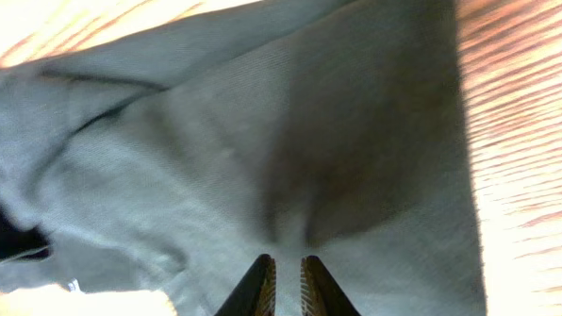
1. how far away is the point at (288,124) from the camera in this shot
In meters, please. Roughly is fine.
Roughly 0.12 m from the viewpoint.
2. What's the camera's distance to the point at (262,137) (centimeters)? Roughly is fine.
It's 13 cm away.
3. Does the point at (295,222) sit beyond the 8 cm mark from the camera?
Yep.
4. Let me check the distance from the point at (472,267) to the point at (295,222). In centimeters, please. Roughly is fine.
It comes to 8 cm.
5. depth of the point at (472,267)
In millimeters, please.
It's roughly 130 mm from the lens.
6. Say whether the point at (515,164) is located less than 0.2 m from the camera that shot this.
Yep.
